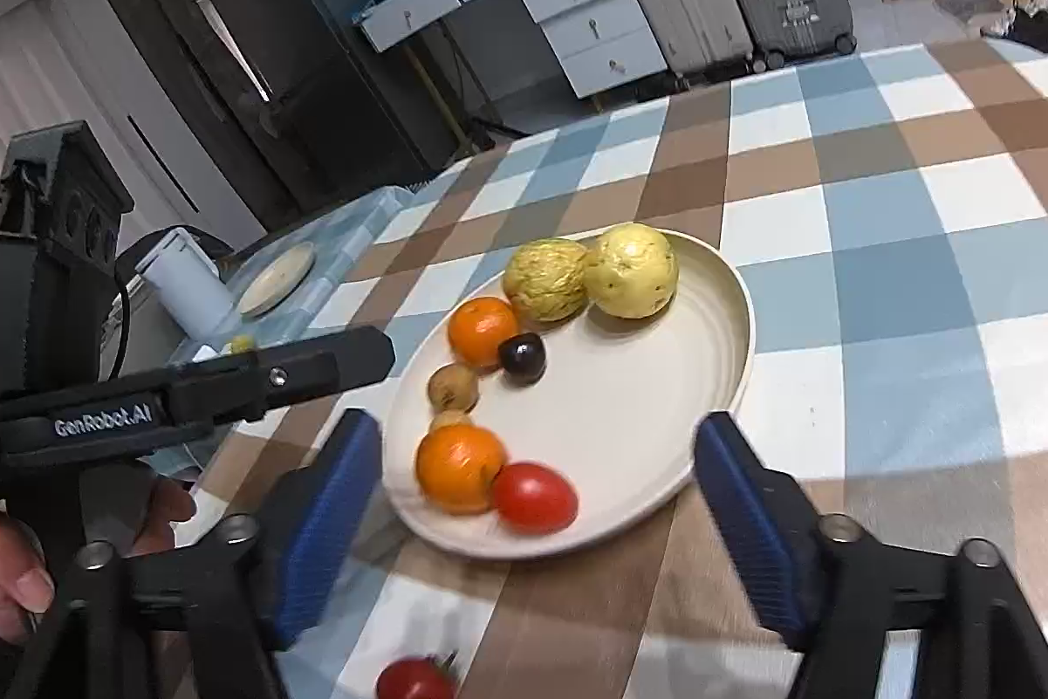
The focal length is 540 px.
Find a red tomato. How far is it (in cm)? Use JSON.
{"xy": [534, 500], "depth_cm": 19.8}
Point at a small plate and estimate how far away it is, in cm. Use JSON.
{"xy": [286, 271], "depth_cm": 95.7}
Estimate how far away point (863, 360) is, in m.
0.197
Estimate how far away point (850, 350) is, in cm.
20.5
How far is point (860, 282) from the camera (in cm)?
22.8
